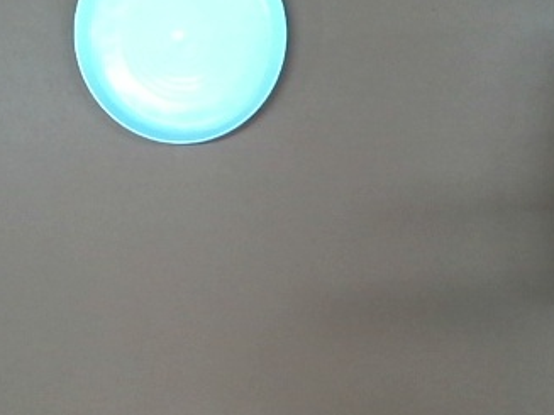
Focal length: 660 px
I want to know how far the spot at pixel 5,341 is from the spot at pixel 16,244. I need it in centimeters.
9.7 centimeters
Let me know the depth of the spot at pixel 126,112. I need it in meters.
0.586 meters
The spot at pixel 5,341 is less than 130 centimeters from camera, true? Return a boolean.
true
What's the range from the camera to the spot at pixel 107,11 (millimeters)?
578 millimeters
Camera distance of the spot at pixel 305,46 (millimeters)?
590 millimeters
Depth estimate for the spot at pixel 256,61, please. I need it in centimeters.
58.2 centimeters
